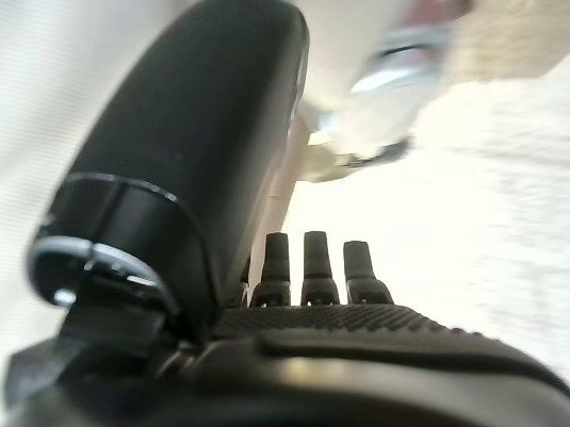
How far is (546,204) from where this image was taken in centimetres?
48.8

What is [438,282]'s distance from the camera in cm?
54.1

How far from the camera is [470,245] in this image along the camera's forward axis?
52.3 centimetres

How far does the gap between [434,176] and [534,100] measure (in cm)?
16.7

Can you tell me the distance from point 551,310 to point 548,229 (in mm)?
120

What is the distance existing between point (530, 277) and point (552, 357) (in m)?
0.123

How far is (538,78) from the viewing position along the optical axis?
0.491 metres

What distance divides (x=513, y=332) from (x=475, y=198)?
0.702ft

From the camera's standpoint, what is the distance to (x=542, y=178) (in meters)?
0.489

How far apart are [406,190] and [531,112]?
199 millimetres

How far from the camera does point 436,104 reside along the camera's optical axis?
54.2cm

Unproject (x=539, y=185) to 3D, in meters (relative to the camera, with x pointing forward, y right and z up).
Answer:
(0.491, 0.371, 0.040)

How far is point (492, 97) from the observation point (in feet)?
1.679

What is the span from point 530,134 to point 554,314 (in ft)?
0.878

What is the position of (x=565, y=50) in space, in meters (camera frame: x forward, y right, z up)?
(0.480, 0.398, 0.231)

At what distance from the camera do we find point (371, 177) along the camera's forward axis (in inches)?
22.66

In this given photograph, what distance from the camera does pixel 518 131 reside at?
500mm

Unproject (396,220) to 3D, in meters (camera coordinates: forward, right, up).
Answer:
(0.561, 0.191, -0.013)
